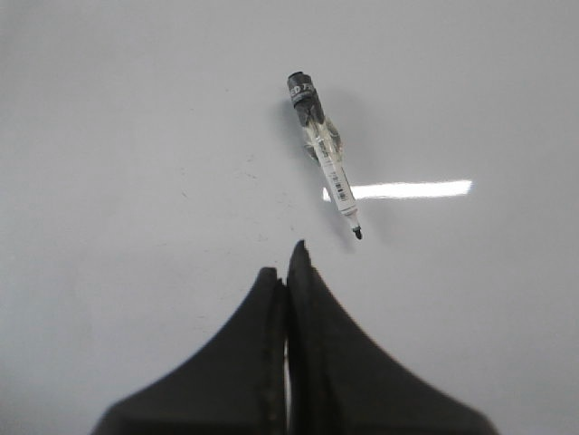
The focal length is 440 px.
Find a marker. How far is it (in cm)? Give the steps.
Pixel: (322, 136)
Endpoints: (290, 76), (357, 211)
Span in the image = √((357 − 290)² + (211 − 76)²) = 151 px
Real span ≈ 11.5 cm
Distance from the camera = focal length × real span / span in the image = 440 × 11.5 / 151 = 33.5 cm
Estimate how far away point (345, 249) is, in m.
0.36
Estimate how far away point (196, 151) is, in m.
0.37
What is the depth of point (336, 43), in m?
0.37
